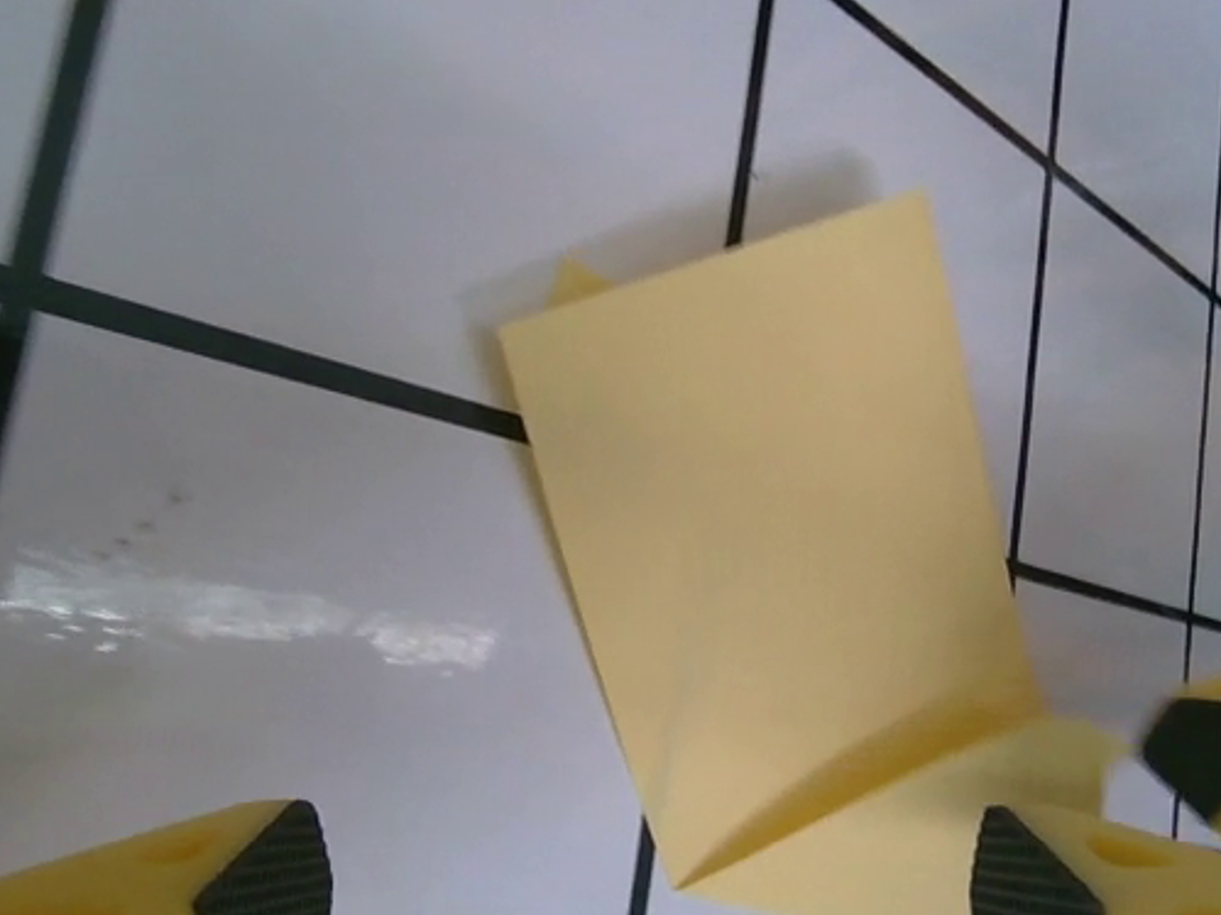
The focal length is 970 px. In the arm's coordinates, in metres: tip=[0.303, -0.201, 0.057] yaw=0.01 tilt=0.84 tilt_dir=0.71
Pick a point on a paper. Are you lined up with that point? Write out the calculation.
Paper: at (757, 453)
Where the gripper would land if lowered vertically: (416, 759)
Offset right in the picture ≈ 0.062 m
Offset up in the picture ≈ 0.044 m
Picture right, in the arm's axes = (cos(yaw), sin(yaw)) = (cos(0.01), sin(0.01)) = (1.000, 0.010)
Picture up, in the arm's axes = (-sin(yaw), cos(yaw)) = (-0.010, 1.000)
Move = offset right · picture right + offset up · picture up = 0.062 · (1.000, 0.010) + 0.044 · (-0.010, 1.000) = (0.062, 0.045) m
New position = tip + move = (0.303, -0.201) + (0.062, 0.045) = (0.365, -0.156) m
Length of the move = √(0.062² + 0.045²) = 0.077 m
Lined up (within 0.02 m)? 0.077 ≥ 0.02, so no
